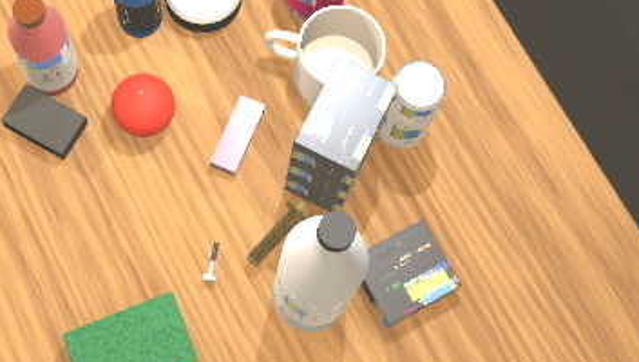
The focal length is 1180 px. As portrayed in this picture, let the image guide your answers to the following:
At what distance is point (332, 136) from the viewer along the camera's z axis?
3.552 feet

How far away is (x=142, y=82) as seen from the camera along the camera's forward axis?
119.9 cm

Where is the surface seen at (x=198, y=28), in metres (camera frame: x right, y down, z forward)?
(-0.131, -0.165, 1.263)

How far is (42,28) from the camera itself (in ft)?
3.650

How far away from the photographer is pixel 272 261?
1.222 metres

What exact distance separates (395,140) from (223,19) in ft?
0.740

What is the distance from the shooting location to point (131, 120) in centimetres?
119.5

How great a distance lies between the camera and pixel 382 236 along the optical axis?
123.9 cm

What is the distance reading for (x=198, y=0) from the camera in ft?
4.112

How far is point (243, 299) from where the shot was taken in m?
1.210

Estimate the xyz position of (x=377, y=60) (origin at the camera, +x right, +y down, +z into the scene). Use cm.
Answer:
(6.2, -12.8, 125.1)

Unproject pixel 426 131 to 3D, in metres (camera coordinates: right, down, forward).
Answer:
(0.112, -0.052, 1.242)

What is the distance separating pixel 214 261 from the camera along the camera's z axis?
1.208 meters
